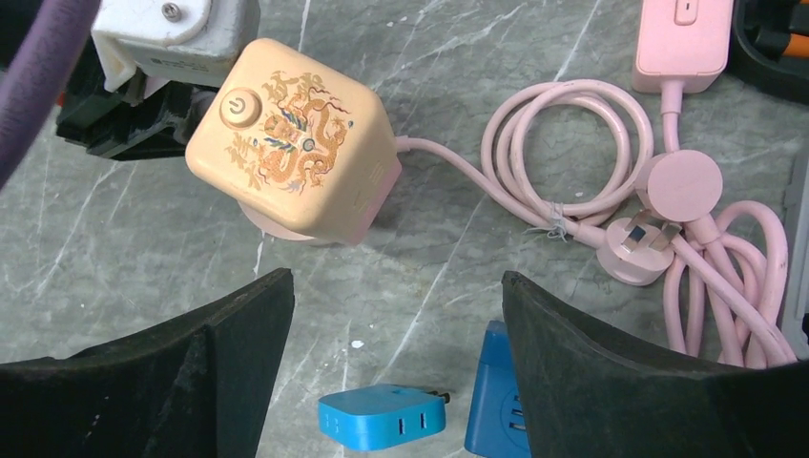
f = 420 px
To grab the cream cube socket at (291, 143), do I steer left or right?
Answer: left
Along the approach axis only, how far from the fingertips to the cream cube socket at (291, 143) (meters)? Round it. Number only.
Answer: 0.03
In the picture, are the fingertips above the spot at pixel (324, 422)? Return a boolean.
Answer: true
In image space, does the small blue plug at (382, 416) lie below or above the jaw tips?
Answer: below
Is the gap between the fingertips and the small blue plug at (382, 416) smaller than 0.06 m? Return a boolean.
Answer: false
